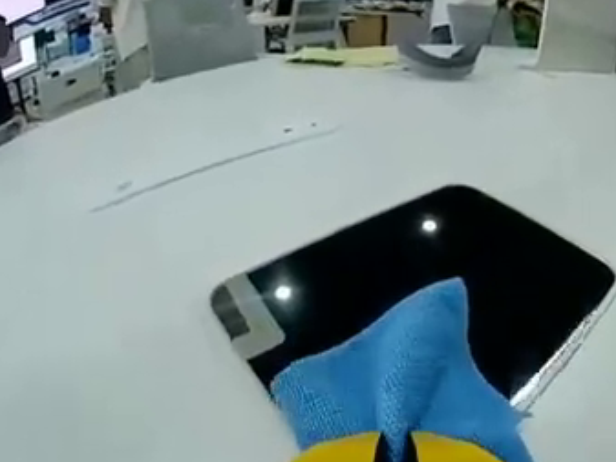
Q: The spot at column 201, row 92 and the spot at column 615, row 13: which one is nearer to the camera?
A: The spot at column 201, row 92.
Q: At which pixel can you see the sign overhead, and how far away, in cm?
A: I'd need a view that shows the sign overhead, and this one doesn't.
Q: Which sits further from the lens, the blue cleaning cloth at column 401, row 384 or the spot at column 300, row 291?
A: The spot at column 300, row 291.
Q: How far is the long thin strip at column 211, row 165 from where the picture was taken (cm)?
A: ~39.1 centimetres.
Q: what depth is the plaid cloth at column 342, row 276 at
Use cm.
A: This photo doesn't show any plaid cloth.
